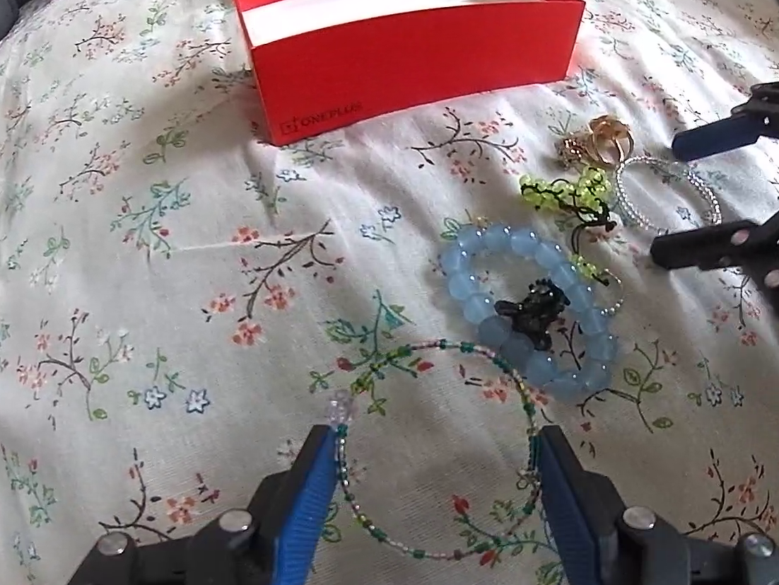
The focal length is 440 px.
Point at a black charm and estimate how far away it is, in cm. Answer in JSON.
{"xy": [531, 317], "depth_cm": 15.2}
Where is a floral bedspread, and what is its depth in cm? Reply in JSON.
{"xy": [135, 298], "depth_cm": 15.3}
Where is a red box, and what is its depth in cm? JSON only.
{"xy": [331, 75], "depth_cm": 17.0}
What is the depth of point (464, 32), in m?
0.175
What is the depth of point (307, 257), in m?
0.163
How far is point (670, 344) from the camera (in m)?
0.156
